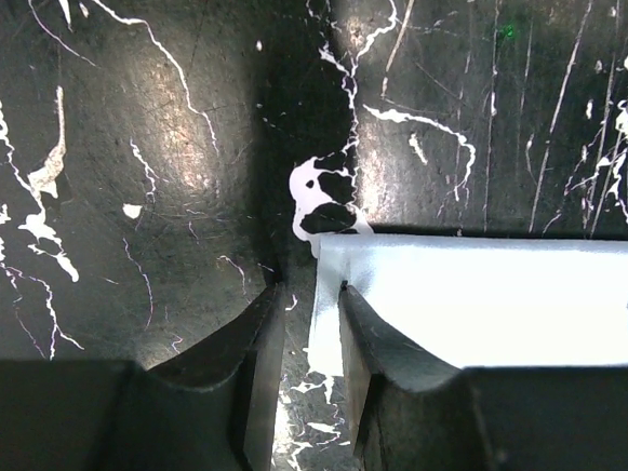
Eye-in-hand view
Between the spot at (68, 211) and the spot at (331, 369), the one that lies farther from the camera is the spot at (331, 369).
The spot at (68, 279) sits 144 mm from the camera.
The depth at the spot at (544, 325) is 163 mm.
Measured from the camera, the spot at (388, 91) is 120 mm away.
The distance from the camera to the spot at (346, 46) comes out to 114 mm.
The spot at (173, 325) has a depth from the camera of 157 mm.
Taking depth into account, the spot at (544, 325) and the spot at (68, 279) are 177 mm apart.
